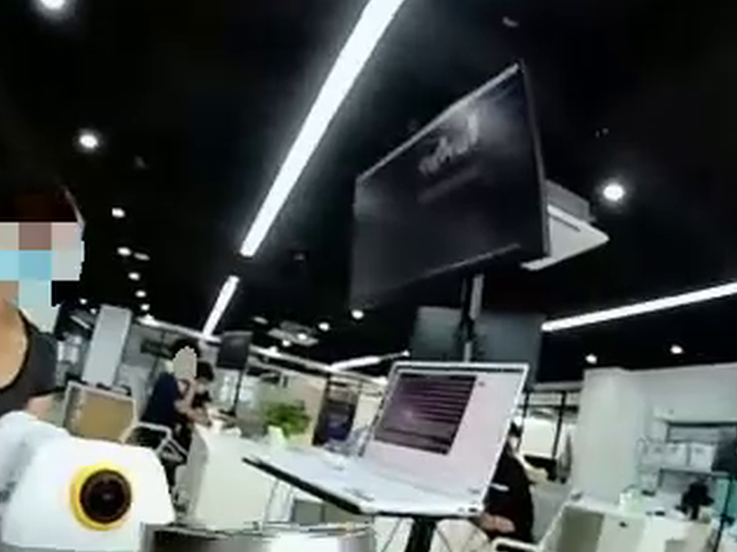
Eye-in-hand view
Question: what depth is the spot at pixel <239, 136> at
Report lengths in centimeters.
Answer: approx. 360.4 centimeters

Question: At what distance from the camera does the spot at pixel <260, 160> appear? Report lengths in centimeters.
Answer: approx. 390.0 centimeters

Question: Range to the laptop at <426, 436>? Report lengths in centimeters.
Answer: approx. 86.2 centimeters

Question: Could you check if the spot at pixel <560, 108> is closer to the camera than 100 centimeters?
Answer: no

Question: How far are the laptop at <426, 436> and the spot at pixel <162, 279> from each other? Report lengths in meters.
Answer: approx. 5.455 meters

